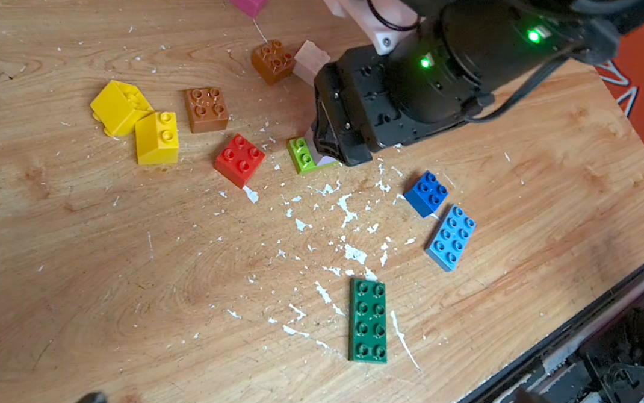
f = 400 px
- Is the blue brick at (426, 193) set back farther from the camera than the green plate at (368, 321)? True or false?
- True.
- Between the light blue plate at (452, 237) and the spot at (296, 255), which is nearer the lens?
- The spot at (296, 255).
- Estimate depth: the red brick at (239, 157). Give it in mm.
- 352 mm.
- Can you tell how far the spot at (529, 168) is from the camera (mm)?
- 516 mm.
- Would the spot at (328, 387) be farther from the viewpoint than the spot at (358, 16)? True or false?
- True.
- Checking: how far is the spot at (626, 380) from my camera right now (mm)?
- 449 mm.
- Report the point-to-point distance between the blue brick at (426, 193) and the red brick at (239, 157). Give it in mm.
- 193 mm.
